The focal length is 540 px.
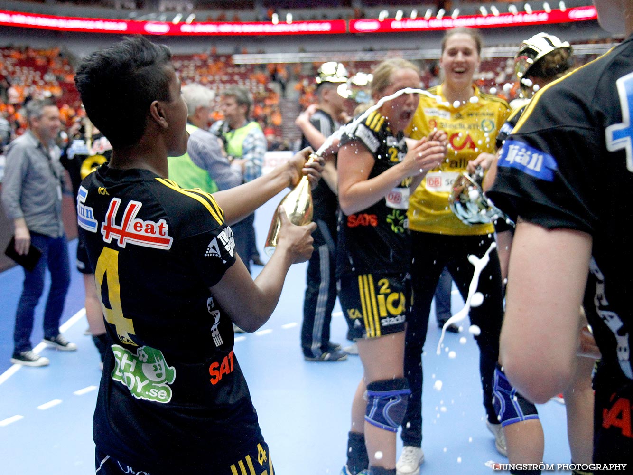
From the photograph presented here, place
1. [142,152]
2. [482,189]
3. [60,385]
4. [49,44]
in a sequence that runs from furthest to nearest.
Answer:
[49,44] > [60,385] > [482,189] > [142,152]

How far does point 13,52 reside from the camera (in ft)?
84.0

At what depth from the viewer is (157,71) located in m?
1.26

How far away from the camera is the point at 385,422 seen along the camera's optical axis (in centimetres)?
230

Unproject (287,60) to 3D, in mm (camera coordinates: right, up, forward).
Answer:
(-1599, 9710, 29656)

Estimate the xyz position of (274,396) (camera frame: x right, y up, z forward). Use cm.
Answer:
(-27, -104, 354)

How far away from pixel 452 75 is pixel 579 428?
1761 millimetres

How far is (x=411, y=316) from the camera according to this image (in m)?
2.74

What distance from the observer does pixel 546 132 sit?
0.75m

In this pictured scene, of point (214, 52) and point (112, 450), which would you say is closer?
point (112, 450)

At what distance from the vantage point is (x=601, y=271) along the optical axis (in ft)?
2.63

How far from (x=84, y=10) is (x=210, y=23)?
658 centimetres

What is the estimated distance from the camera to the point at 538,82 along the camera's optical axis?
7.52 ft

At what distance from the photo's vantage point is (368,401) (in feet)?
7.63

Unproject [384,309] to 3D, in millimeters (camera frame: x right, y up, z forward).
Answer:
(289, -307, 2299)

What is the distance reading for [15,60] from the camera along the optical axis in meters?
25.2

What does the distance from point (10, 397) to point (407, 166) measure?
3074mm

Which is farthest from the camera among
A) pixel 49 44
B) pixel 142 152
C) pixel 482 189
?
pixel 49 44

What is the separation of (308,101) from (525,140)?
87.4ft

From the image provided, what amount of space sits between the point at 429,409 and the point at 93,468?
194cm

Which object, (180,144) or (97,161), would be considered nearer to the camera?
(180,144)

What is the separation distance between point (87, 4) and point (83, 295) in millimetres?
29813

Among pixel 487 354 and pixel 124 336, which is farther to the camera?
pixel 487 354
